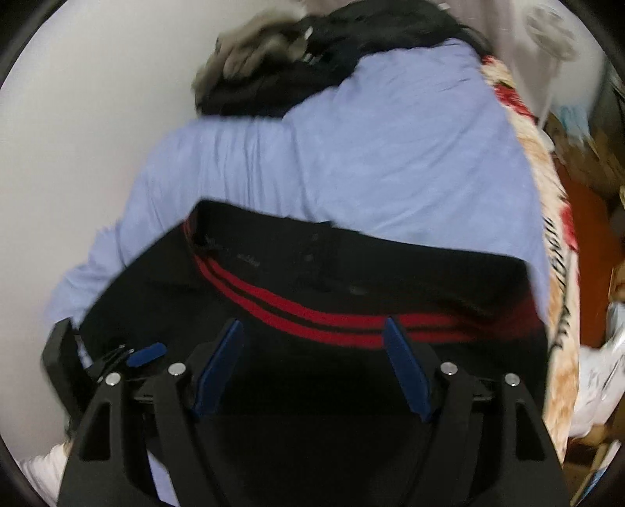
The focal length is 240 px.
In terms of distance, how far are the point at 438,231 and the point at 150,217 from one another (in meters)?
0.439

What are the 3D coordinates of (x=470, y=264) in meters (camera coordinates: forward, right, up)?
(0.189, 0.147, -0.004)

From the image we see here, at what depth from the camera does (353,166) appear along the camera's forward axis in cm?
33.9

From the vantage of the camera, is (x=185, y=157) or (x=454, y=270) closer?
(x=454, y=270)

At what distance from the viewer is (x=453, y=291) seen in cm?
18.8

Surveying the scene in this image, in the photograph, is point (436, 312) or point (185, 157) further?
point (185, 157)

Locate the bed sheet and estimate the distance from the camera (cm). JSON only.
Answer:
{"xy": [351, 156], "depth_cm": 34.8}

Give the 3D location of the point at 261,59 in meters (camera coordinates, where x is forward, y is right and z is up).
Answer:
(0.341, -0.102, 0.397)

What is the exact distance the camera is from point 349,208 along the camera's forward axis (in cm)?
30.9

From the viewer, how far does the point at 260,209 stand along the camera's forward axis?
1.092 feet

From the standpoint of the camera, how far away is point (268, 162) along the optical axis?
0.362m

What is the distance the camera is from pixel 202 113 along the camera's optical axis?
0.441 metres

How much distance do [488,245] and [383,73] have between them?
540 mm

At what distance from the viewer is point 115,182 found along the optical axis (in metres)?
0.542

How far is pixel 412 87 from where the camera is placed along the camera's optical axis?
424 mm

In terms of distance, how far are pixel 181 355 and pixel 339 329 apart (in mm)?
186

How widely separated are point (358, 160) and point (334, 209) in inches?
3.95

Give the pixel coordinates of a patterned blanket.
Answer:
(554, 273)

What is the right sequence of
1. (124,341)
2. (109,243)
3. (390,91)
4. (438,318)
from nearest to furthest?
(438,318)
(124,341)
(109,243)
(390,91)
